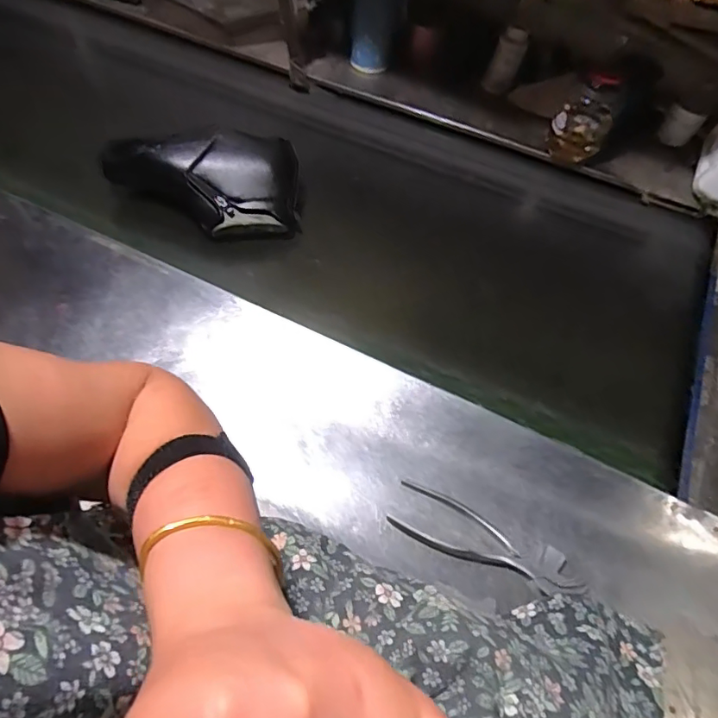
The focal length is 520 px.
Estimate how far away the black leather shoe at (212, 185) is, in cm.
74.3
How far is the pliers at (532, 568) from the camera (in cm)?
52.5
